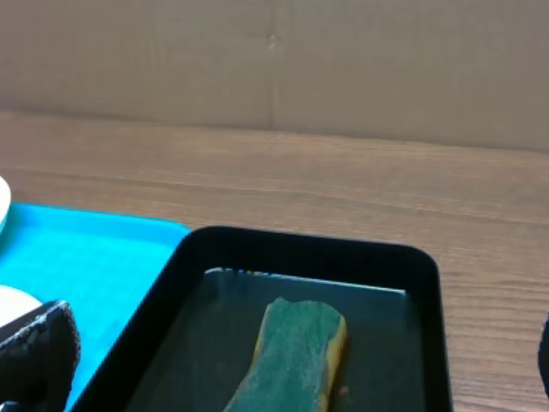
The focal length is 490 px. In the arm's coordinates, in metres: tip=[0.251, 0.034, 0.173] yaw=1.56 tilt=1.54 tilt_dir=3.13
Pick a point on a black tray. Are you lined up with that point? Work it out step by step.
Black tray: pixel (169, 375)
Spot straight below the gripper: below the picture
Error right in the picture ≈ -0.082 m
Error up in the picture ≈ 0.135 m
Picture right, in the arm's axes = (cos(yaw), sin(yaw)) = (cos(1.56), sin(1.56)) = (0.011, 1.000)
Picture up, in the arm's axes = (-sin(yaw), cos(yaw)) = (-1.000, 0.011)
Move = error right * picture right + error up * picture up = -0.082 * (0.011, 1.000) + 0.135 * (-1.000, 0.011) = (-0.136, -0.081) m
New position = tip + move = (0.251, 0.034) + (-0.136, -0.081) = (0.115, -0.047) m
Distance to move = sqrt((-0.136)^2 + (-0.081)^2) = 0.158 m
Lined up (within 0.02 m)? 0.158 >= 0.02, so no
